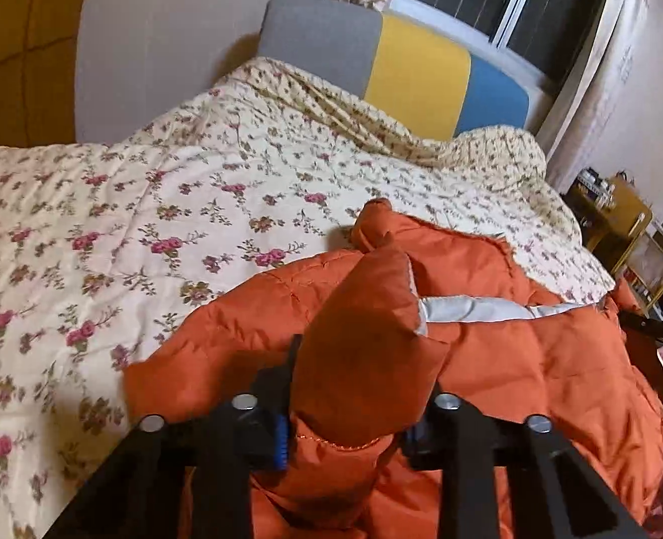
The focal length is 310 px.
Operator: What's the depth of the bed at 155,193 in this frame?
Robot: 11.5 inches
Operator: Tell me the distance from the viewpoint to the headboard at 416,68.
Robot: 33.9 inches
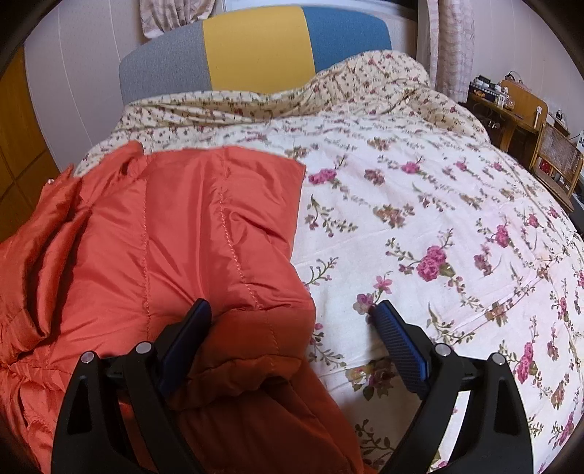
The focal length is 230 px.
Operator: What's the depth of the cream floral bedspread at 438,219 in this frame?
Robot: 5.9 inches
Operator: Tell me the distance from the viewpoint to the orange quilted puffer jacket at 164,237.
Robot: 4.5 inches
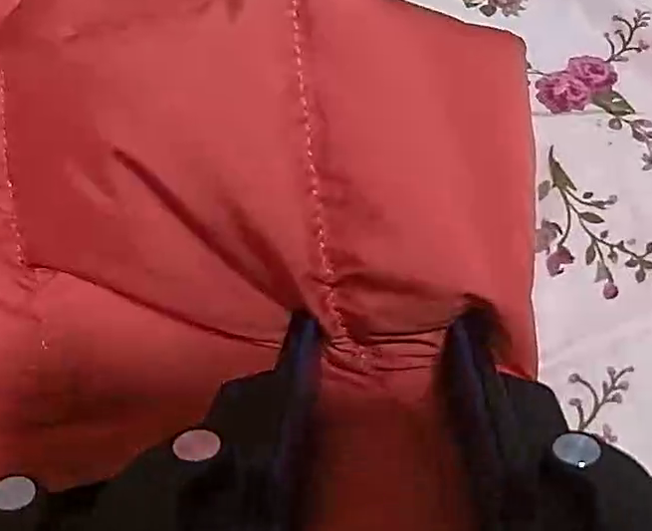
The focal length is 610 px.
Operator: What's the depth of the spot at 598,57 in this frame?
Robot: 6.5 inches
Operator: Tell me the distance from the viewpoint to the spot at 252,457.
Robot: 3.2 inches
